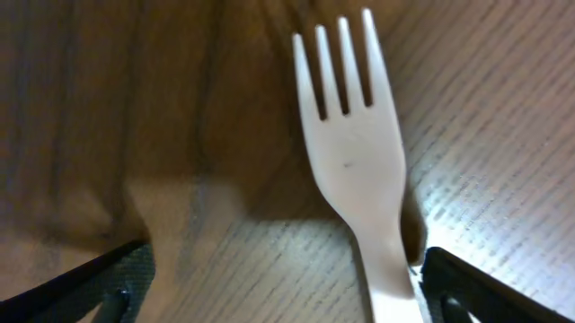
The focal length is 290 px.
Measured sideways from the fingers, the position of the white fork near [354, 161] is 20 millimeters to the right.
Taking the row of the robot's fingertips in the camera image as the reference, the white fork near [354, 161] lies above it.
